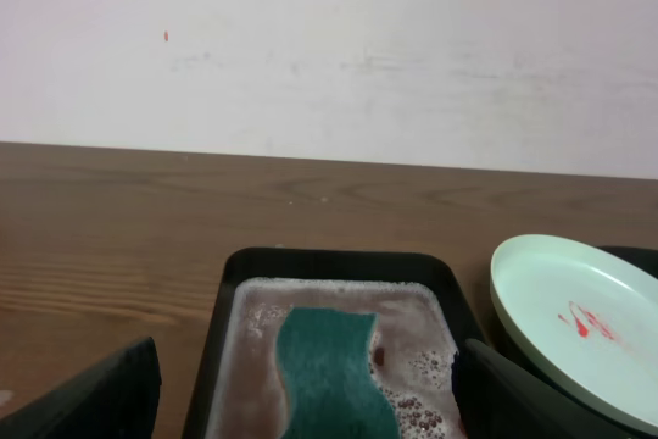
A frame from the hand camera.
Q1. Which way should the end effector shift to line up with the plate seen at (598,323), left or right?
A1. Right

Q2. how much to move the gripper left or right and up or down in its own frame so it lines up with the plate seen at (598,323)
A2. 0.233 m to the right, then 0.140 m down

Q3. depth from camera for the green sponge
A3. Roughly 0.234 m

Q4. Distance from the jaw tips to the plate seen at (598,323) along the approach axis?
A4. Roughly 0.175 m

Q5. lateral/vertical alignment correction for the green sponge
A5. 0.021 m to the right, then 0.130 m down

